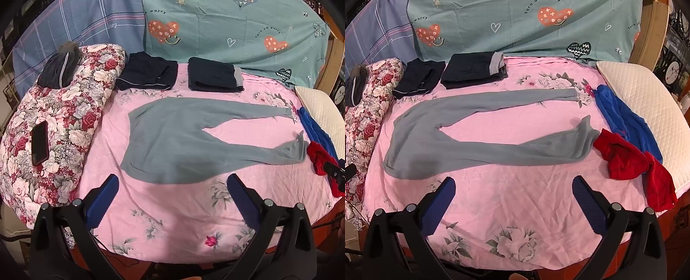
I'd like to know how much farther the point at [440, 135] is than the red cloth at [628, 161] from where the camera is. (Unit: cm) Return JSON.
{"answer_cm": 9.1}

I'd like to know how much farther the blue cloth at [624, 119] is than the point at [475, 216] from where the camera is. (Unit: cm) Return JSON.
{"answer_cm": 15.4}

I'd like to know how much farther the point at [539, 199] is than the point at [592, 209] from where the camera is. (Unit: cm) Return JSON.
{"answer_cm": 21.3}

